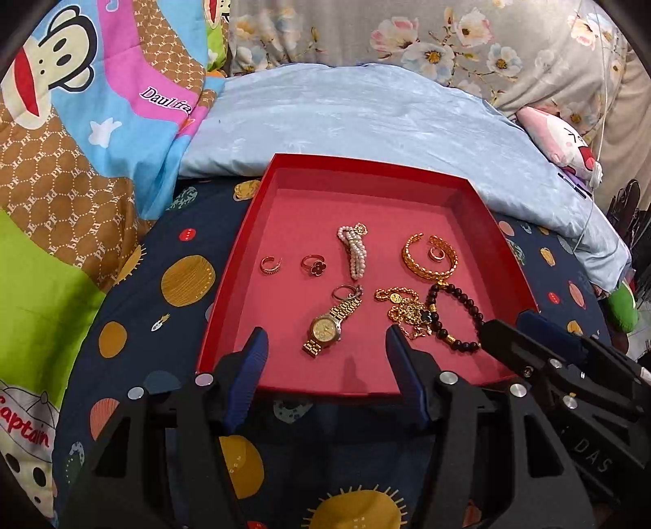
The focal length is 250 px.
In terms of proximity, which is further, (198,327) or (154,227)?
(154,227)

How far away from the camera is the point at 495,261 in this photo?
0.212m

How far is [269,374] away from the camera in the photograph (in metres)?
0.159

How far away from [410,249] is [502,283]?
0.334ft

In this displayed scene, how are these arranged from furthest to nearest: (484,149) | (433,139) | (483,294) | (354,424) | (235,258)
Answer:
1. (484,149)
2. (433,139)
3. (483,294)
4. (235,258)
5. (354,424)

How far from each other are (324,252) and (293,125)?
9.57 inches

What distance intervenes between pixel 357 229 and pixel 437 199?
134mm

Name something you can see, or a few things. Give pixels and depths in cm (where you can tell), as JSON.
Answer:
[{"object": "pink plush toy", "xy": [561, 134]}, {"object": "tangled gold chain", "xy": [403, 309]}, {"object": "black bead bracelet", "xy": [459, 317]}, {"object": "monkey-print blanket", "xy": [81, 122]}, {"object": "gold watch", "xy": [327, 325], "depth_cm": 17.2}, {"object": "pale blue pillow", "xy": [366, 114], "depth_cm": 42.6}]

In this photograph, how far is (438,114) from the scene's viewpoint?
538 millimetres

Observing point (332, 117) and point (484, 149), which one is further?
point (484, 149)

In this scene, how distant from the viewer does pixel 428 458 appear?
122 mm

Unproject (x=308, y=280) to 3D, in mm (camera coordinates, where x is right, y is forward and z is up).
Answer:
(-15, 212, -14)

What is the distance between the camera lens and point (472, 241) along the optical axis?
9.95 inches

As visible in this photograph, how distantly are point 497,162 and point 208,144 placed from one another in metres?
0.523

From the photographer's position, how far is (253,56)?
72.5 centimetres

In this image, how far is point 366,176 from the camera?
0.276 metres

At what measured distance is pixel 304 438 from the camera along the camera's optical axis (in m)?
0.132

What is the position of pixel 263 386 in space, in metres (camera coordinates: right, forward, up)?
(-0.031, 0.110, -0.060)
